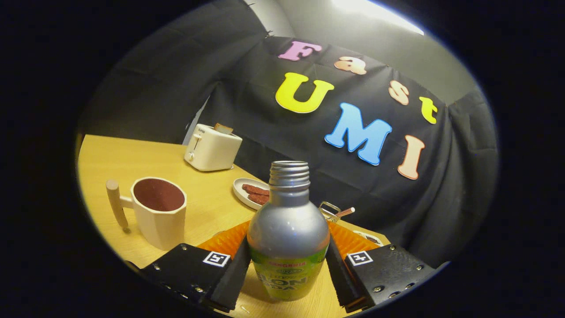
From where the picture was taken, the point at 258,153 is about 0.752 meters away.
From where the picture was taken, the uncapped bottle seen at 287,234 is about 0.082 meters away.
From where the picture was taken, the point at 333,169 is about 0.686 meters away.
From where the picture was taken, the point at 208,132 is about 0.412 meters away.
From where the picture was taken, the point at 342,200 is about 0.672 meters away.
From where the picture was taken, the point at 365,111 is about 0.662 meters away.
